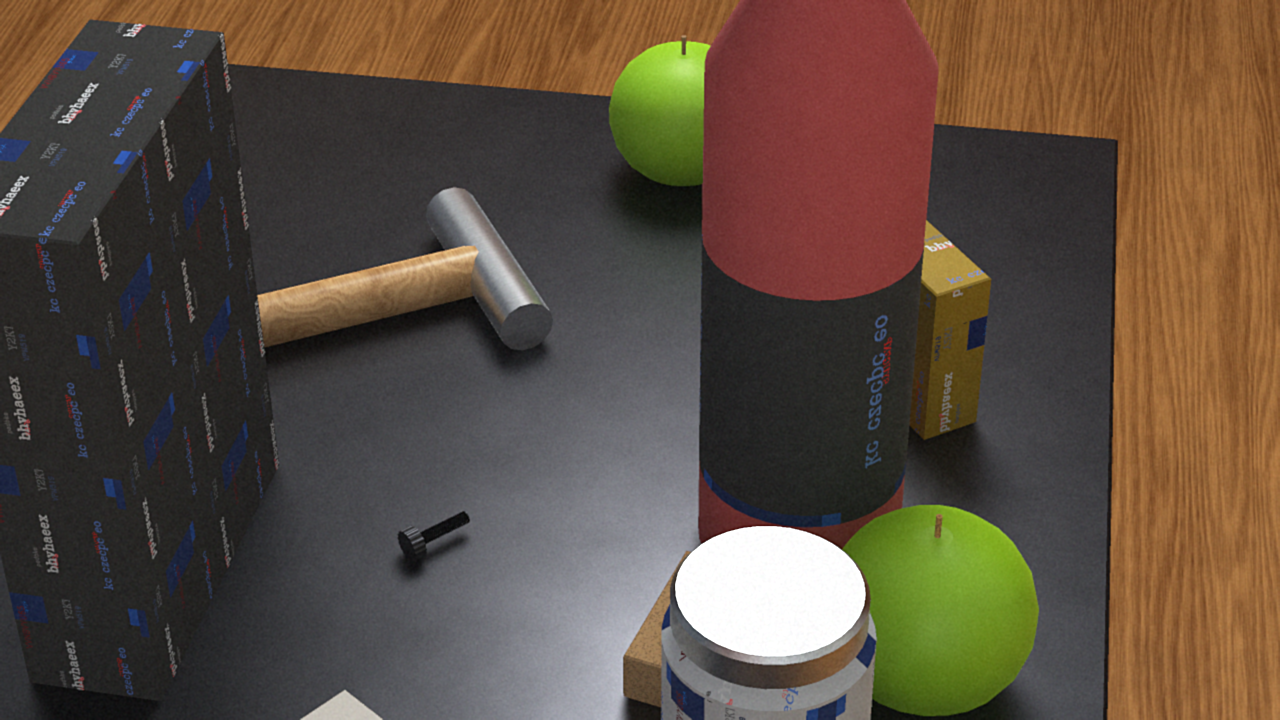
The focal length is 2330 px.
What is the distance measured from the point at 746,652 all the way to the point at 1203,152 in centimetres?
177.8

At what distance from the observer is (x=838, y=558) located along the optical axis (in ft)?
2.546

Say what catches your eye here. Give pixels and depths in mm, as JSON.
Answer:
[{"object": "box", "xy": [126, 357], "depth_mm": 856}, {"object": "jar", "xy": [767, 631], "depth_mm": 748}]

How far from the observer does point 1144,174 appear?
2.371 meters

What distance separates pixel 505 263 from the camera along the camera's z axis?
3.718ft

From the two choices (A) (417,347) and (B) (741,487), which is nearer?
(B) (741,487)

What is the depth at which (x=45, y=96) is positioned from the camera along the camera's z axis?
0.878 metres

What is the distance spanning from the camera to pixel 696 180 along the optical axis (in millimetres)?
1213

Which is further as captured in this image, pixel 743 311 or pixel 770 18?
pixel 743 311

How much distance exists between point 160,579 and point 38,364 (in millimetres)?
120

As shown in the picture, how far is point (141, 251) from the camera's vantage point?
0.859m

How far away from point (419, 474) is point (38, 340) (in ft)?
0.829

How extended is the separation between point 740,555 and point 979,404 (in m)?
0.336

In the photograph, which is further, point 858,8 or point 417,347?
point 417,347

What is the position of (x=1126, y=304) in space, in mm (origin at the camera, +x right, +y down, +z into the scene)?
(458, -52, 2191)

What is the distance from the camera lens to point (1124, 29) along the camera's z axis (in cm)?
261.0

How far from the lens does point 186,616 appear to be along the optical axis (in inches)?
37.50

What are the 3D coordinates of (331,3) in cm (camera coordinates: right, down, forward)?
(-35.4, -40.8, 266.7)
